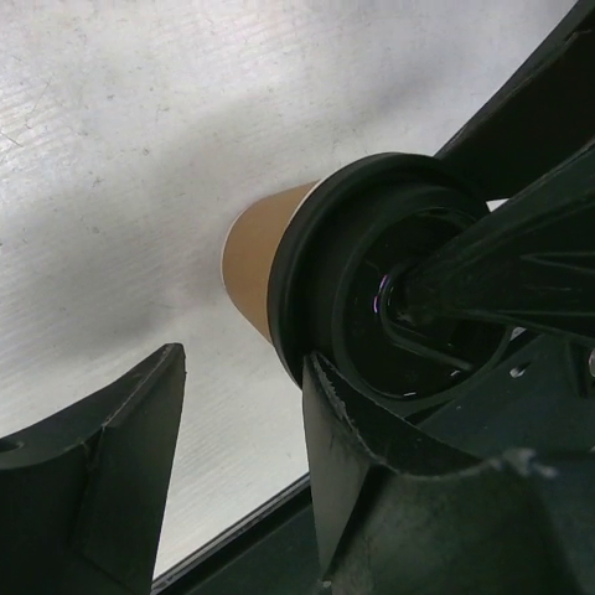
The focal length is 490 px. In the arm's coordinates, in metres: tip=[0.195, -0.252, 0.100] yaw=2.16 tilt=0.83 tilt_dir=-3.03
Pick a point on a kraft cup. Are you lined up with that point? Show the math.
Kraft cup: at (258, 228)
Spot straight below the gripper: (166, 310)
Gap right in the image ≈ 0.026 m
Gap up in the image ≈ 0.038 m
Image right, in the arm's axes = (cos(yaw), sin(yaw)) = (cos(2.16), sin(2.16)) = (-0.556, 0.831)
Image up, in the arm's axes = (-sin(yaw), cos(yaw)) = (-0.831, -0.556)
Move = gap right × image right + gap up × image up = 0.026 × (-0.556, 0.831) + 0.038 × (-0.831, -0.556) = (-0.046, 0.000) m
Goal = tip + move = (0.195, -0.252) + (-0.046, 0.000) = (0.149, -0.252) m
Length of the move = √((-0.046)² + 0.000²) = 0.046 m
Lined up (within 0.02 m)? 0.046 ≥ 0.02, so no
